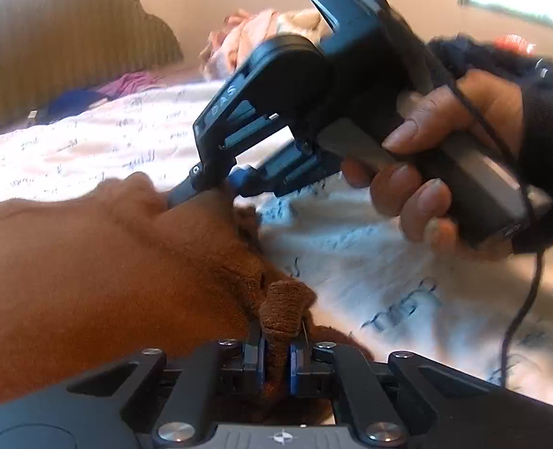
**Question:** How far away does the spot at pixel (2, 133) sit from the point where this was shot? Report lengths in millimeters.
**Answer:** About 957 mm.

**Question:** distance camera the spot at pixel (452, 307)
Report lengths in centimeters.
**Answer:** About 18.0 cm.

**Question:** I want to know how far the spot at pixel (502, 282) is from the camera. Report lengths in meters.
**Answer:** About 0.191 m.

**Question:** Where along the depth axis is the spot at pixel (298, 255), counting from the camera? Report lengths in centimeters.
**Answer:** About 22.8 cm.

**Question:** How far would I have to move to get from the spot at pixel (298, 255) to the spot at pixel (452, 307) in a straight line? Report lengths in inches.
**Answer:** About 4.0 in.

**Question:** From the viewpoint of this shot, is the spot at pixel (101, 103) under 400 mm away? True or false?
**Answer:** False.

